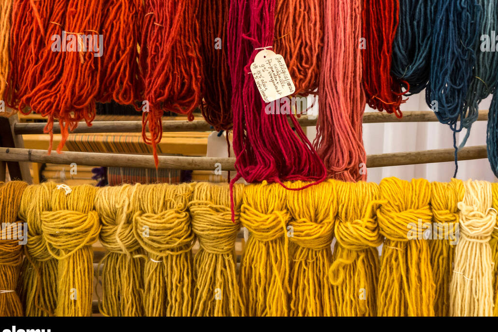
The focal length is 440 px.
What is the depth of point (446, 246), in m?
0.911
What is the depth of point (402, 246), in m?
0.887
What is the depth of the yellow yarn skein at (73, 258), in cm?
87.3
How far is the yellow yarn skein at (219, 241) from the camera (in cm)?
89.3
